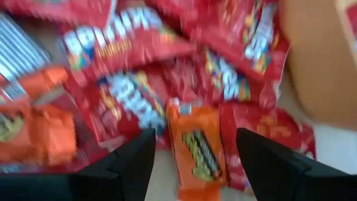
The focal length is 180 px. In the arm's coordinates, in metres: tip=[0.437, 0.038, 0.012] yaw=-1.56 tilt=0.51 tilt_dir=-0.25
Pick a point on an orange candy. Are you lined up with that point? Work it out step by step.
Orange candy: pixel (195, 146)
Spot straight below the gripper: (196, 132)
Error right in the image ≈ -0.001 m
Error up in the image ≈ -0.008 m
Image right, in the arm's axes = (cos(yaw), sin(yaw)) = (cos(-1.56), sin(-1.56)) = (0.011, -1.000)
Image up, in the arm's axes = (-sin(yaw), cos(yaw)) = (1.000, 0.011)
Move = error right × image right + error up × image up = -0.001 × (0.011, -1.000) + (-0.008) × (1.000, 0.011) = (-0.008, 0.001) m
New position = tip + move = (0.437, 0.038) + (-0.008, 0.001) = (0.429, 0.039) m
Length of the move = √((-0.008)² + 0.001²) = 0.008 m
Lined up (within 0.02 m)? 0.008 < 0.02, so yes
